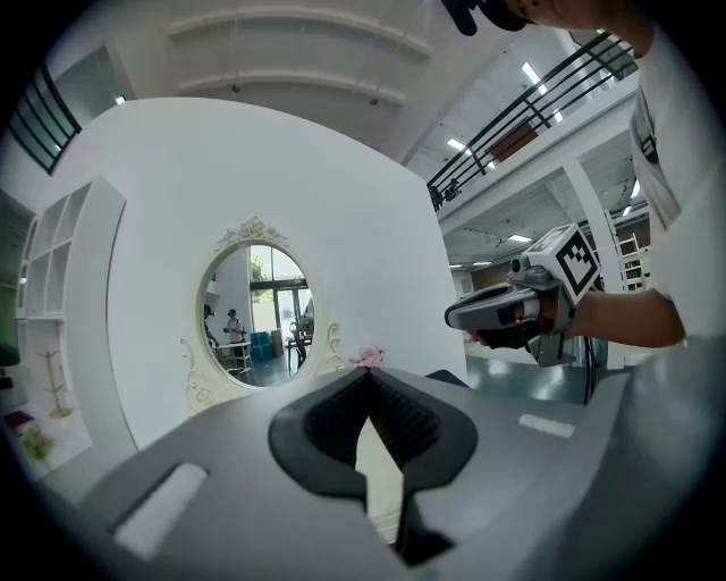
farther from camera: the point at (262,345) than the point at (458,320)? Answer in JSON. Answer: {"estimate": true}
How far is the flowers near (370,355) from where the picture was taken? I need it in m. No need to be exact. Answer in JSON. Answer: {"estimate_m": 0.62}
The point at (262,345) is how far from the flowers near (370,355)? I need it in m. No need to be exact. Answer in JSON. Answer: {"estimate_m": 0.43}
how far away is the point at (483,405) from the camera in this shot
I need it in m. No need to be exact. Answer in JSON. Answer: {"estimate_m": 0.05}
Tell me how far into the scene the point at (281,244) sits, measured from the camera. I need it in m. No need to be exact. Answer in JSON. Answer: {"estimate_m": 0.61}
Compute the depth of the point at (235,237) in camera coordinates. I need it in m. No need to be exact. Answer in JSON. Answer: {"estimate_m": 0.55}
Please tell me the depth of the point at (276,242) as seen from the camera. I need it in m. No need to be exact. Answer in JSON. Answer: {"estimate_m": 0.61}
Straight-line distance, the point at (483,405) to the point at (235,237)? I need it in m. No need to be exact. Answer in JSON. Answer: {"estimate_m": 0.77}
